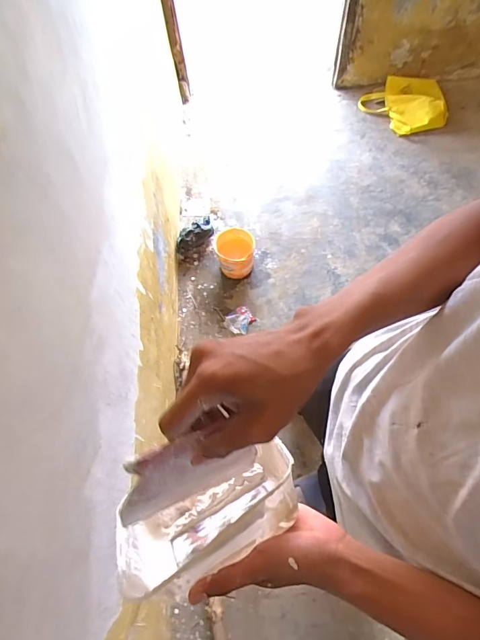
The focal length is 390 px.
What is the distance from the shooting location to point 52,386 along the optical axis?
57.4 centimetres

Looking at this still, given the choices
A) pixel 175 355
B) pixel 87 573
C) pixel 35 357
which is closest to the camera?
pixel 35 357

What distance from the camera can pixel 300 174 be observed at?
1827 mm

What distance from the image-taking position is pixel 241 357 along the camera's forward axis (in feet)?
0.890

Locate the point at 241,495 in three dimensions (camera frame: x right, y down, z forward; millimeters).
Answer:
(1, 184, 411)

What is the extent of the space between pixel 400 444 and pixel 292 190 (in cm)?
157.8

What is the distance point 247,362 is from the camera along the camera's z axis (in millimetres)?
268

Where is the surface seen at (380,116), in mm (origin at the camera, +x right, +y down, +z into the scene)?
(700, -1011, 1939)

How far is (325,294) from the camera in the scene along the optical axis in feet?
5.263

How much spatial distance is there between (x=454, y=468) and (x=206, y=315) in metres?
1.293

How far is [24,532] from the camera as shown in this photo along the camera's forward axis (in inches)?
18.81

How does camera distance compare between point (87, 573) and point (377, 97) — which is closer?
point (87, 573)

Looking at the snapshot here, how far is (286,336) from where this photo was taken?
29.2 cm

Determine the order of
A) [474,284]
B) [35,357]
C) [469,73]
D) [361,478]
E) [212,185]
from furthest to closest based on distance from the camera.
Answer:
[469,73], [212,185], [35,357], [361,478], [474,284]

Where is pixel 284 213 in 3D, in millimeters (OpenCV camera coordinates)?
(196, -475, 1738)

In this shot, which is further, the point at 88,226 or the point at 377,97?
the point at 377,97

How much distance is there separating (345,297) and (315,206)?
152.8cm

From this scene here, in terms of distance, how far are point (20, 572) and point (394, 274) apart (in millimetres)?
544

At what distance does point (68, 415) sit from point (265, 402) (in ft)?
1.500

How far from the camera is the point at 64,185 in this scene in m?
0.647

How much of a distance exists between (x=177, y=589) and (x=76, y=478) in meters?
0.378

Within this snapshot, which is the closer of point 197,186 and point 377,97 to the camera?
point 197,186

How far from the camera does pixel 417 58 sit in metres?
1.895
